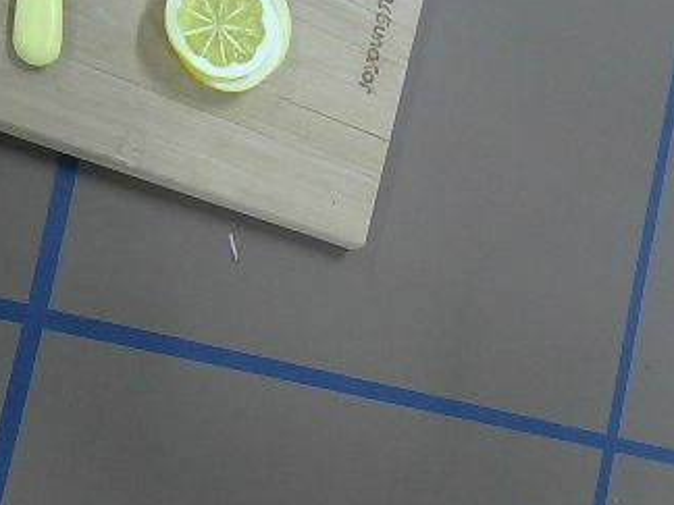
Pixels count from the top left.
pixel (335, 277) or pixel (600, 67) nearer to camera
Pixel (335, 277)
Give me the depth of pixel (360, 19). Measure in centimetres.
~55.5 cm
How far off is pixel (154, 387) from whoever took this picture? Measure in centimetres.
~50.2 cm
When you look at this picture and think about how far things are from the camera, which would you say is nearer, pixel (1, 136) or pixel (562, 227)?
Pixel (1, 136)
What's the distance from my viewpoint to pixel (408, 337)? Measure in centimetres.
~58.0 cm
